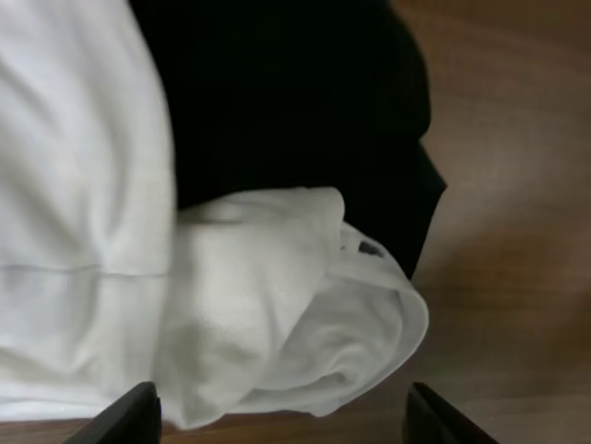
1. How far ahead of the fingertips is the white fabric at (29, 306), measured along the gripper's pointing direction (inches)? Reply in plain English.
Roughly 2 inches.
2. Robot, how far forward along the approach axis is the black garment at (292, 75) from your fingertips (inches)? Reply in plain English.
6 inches or so.
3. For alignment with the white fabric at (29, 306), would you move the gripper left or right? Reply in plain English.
I'd say left.
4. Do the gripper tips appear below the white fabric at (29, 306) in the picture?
Yes.
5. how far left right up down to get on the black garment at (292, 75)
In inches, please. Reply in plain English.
Jog 0 inches to the right and 2 inches up.
